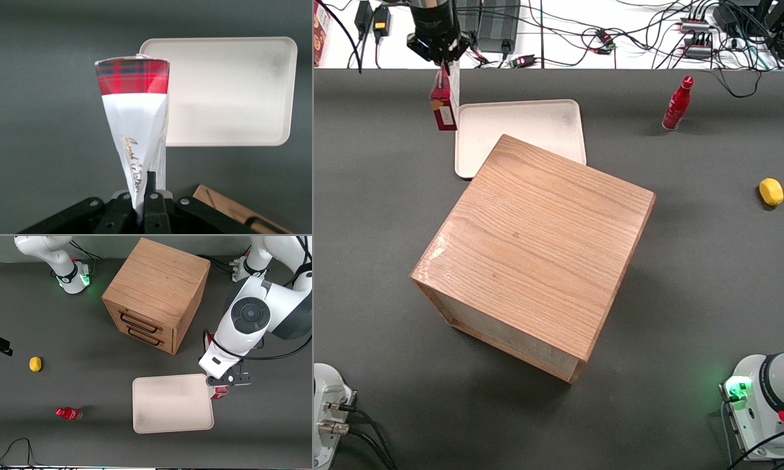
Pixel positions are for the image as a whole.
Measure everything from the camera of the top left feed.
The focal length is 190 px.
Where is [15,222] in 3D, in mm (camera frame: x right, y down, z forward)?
(-411, 300, 548)

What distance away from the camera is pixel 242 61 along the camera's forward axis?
0.457 metres

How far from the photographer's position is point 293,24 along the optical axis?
17.39 inches

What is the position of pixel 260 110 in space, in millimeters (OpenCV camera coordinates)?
(260, -24, 473)

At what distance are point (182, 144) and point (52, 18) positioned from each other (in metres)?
0.450

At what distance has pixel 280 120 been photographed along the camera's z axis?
0.475m

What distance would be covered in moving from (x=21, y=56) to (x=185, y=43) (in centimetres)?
41.4

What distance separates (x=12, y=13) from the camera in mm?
462

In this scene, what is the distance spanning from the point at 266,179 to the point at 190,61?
370 mm

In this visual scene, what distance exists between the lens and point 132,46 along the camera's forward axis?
1.520 ft

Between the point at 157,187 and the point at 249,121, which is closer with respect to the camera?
the point at 157,187

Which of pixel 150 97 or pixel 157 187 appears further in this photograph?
pixel 157 187

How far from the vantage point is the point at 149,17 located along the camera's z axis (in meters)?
0.452

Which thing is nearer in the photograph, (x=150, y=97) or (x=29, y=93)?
(x=150, y=97)

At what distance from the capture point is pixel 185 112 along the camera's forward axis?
0.480m

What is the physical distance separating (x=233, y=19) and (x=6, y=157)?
0.693 meters

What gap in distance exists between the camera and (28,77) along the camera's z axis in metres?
0.484
